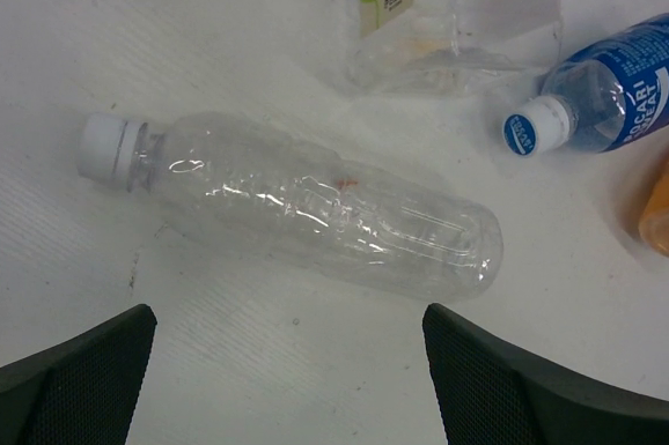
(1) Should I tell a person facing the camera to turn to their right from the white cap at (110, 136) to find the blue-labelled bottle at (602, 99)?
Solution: no
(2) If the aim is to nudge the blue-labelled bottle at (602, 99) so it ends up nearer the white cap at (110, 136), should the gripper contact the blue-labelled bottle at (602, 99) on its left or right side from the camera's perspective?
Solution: right
